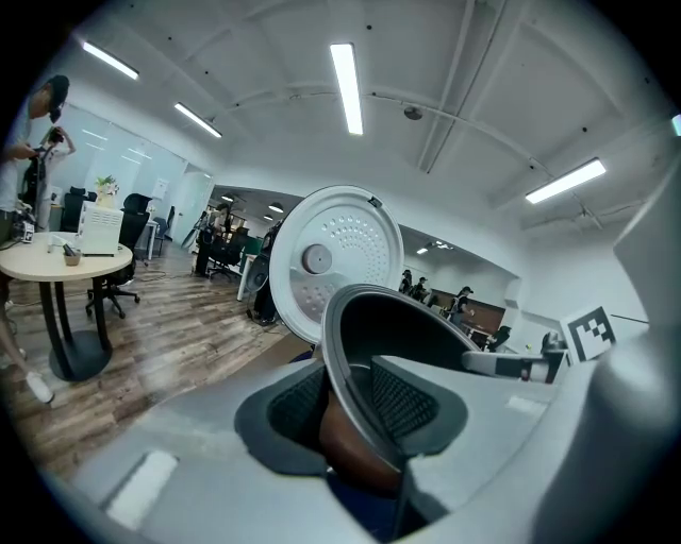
Measure point (468, 356) to point (368, 264), straight line. (Unit: inches)
=> 8.3 inches
I want to know how far point (317, 298) is from the camera. (Unit: inches)
=> 9.5 inches
How far is the pot located at (399, 323) from me, looking through this camera (inches)?
=> 7.1 inches
What depth would a depth sensor at the camera report for point (446, 234) (inches)?
=> 103.0 inches
In this photo, does point (468, 356) lie less than 2 inches from the point the shot was taken from? (Y/N)
=> N
Which has the larger depth value, point (302, 225) or point (449, 190)?
=> point (449, 190)
